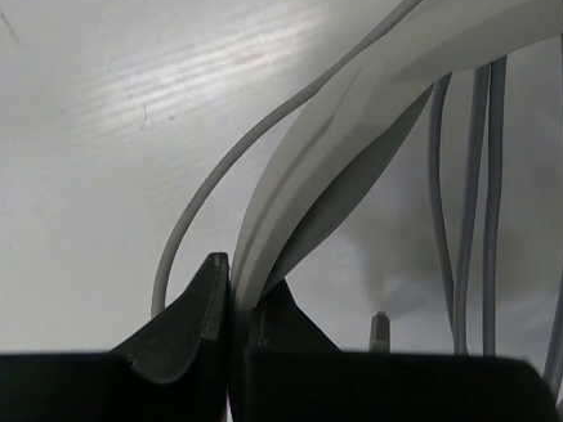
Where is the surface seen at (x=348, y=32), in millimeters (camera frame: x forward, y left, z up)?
(216, -28, 76)

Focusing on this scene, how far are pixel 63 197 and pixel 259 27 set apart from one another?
134 mm

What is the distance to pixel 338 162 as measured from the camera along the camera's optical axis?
0.329ft

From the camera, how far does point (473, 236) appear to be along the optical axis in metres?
0.241

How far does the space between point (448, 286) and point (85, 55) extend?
20.7cm

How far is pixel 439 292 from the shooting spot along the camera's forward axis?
255 millimetres

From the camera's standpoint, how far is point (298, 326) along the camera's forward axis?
0.092 metres

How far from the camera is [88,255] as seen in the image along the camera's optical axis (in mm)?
272

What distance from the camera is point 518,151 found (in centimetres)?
22.6

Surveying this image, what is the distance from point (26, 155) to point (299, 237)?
202 mm

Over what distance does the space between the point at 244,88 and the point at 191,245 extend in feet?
0.282

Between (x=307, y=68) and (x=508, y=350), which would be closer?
(x=307, y=68)

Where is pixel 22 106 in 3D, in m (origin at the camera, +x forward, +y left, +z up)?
(0.244, 0.128, 0.052)

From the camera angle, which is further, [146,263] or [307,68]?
[146,263]

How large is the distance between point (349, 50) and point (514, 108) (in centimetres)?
7.5

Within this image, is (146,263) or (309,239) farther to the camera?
(146,263)

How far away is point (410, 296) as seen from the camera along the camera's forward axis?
0.848 ft

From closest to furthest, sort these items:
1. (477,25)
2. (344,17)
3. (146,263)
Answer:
(477,25) → (344,17) → (146,263)

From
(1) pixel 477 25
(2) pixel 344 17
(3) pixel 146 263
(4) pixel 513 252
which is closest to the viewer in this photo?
(1) pixel 477 25

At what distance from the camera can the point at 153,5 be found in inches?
8.68

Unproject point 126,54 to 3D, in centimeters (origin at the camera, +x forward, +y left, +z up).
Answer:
(23.0, 7.1, 7.2)

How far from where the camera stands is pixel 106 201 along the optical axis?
25.9 cm

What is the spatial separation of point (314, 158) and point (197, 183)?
0.511 feet
